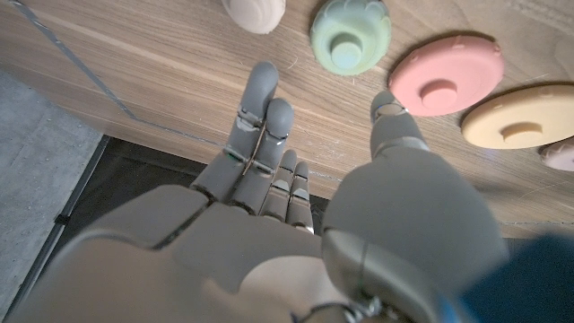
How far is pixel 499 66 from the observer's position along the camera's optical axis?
15.5 centimetres

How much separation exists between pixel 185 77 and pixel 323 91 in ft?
0.642

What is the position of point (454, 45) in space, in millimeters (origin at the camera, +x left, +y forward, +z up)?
(-124, 151, 86)

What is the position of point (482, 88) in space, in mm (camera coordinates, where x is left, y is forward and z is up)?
(-165, 171, 63)

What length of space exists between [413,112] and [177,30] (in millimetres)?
265

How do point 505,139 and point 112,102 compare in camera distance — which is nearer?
point 505,139

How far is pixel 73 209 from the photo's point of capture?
2.057 ft

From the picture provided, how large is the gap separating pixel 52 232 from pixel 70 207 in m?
0.074

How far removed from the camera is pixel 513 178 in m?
0.333

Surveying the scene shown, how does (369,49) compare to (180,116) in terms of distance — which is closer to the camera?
(369,49)

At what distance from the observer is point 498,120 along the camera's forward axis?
201mm

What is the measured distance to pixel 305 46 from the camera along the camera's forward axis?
0.638 feet

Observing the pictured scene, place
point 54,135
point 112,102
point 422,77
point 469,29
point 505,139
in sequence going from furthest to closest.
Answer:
1. point 54,135
2. point 112,102
3. point 505,139
4. point 422,77
5. point 469,29

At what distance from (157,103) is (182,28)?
218 millimetres

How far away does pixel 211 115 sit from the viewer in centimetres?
37.1

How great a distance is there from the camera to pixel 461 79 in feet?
0.552

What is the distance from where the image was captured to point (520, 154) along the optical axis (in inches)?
10.67

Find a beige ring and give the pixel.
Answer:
(256,12)
